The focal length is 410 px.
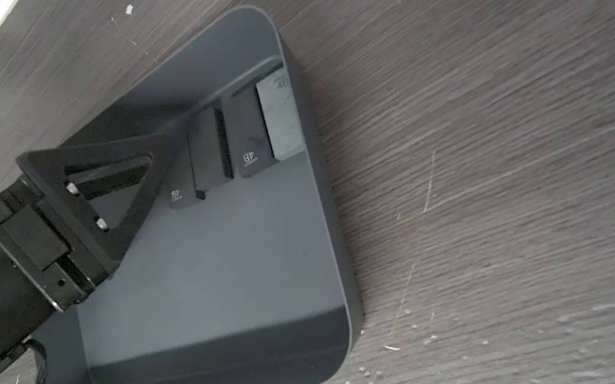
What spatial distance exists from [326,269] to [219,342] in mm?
94

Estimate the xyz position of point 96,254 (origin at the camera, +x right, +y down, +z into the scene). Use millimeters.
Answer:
(-107, 29, 193)

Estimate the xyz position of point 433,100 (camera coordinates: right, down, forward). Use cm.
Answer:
(6.1, -4.0, 22.0)

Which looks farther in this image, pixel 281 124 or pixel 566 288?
pixel 281 124

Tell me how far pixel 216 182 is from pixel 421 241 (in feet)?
0.42

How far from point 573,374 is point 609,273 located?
42mm

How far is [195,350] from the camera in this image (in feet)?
0.89

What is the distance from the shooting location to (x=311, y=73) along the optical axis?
0.834 feet

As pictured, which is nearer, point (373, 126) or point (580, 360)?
point (580, 360)

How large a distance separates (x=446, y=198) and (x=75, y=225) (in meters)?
0.18

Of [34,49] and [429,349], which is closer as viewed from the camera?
[429,349]

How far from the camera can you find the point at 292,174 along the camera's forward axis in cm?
25.0

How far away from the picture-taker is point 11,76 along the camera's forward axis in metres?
0.43

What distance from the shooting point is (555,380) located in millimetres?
181

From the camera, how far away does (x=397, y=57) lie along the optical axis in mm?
231

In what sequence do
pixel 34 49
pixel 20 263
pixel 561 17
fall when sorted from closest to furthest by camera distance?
pixel 20 263 < pixel 561 17 < pixel 34 49

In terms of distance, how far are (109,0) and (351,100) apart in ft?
0.80

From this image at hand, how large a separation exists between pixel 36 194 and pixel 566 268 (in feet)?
0.82

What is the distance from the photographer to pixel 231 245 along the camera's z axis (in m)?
0.27

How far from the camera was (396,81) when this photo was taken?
9.06 inches

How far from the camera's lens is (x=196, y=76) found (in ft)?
0.85

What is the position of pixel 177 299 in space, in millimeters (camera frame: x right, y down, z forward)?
(-97, 74, 283)

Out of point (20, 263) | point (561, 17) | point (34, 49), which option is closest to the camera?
point (20, 263)
